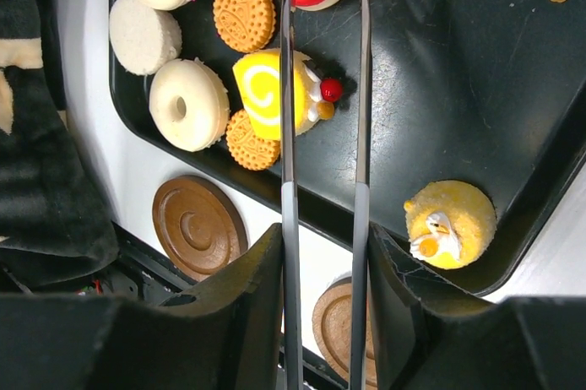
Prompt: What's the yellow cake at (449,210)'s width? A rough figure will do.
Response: Probably around 2 inches.

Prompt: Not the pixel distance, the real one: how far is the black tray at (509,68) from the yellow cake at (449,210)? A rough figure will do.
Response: Just about 3 inches.

